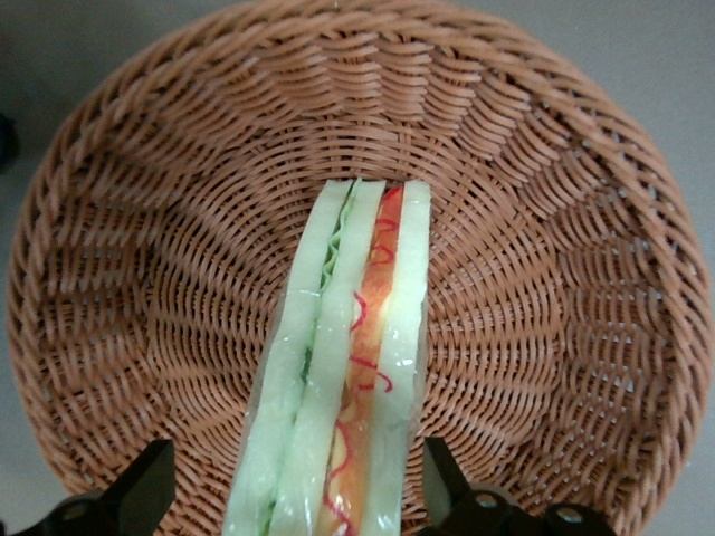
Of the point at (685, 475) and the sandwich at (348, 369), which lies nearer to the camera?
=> the sandwich at (348, 369)
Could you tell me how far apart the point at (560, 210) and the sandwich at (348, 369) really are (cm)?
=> 12cm
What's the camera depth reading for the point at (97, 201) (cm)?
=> 18cm
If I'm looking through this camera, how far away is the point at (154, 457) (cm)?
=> 12cm
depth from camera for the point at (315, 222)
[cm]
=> 17cm
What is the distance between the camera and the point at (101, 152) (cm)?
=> 17cm
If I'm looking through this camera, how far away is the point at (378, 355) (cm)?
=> 14cm
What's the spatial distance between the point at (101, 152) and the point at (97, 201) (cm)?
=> 2cm
